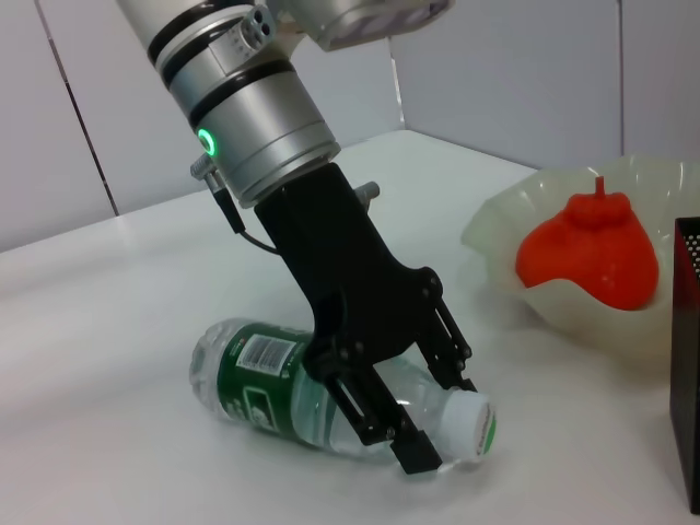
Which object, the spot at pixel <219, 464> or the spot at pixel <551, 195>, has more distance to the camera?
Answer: The spot at pixel <551, 195>.
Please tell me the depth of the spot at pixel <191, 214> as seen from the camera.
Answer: Approximately 0.761m.
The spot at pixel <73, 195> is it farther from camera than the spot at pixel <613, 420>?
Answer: Yes.
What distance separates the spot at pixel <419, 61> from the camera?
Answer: Approximately 0.830m.
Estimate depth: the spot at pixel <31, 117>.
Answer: Approximately 0.749m.
